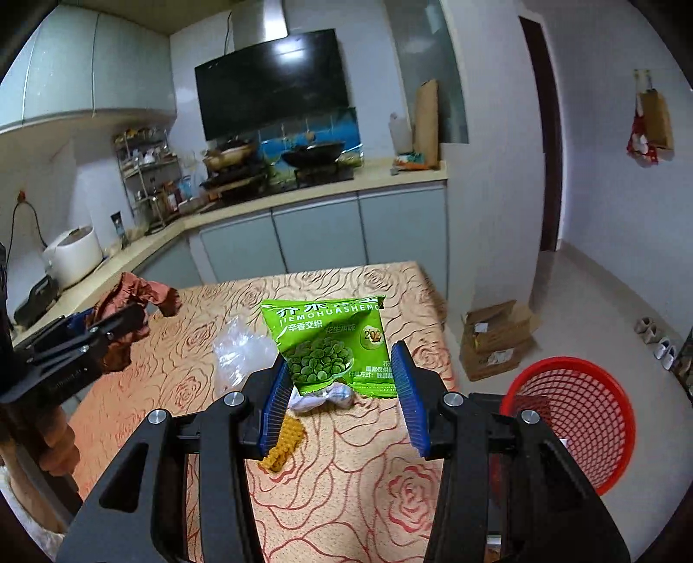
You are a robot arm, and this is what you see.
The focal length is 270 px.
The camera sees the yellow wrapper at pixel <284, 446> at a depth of 24 cm.
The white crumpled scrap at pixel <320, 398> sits 26 cm from the camera.
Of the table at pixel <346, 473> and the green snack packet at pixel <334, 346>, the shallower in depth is the green snack packet.
